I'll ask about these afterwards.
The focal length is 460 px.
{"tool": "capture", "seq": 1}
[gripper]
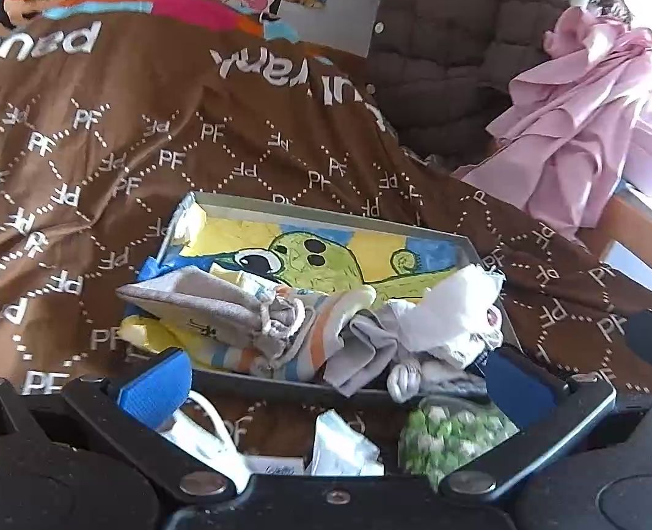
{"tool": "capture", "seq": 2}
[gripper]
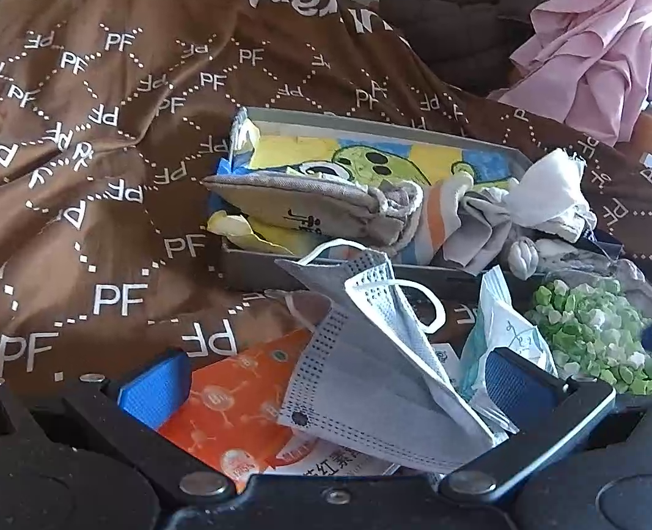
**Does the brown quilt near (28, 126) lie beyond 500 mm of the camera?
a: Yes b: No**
b: No

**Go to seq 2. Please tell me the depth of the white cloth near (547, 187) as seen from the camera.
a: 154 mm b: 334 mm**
b: 334 mm

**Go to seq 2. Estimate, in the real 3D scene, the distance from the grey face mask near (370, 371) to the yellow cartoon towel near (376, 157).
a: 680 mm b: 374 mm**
b: 374 mm

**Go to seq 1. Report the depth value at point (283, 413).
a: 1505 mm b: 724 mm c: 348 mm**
c: 348 mm

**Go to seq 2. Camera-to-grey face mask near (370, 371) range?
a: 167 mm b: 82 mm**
a: 167 mm

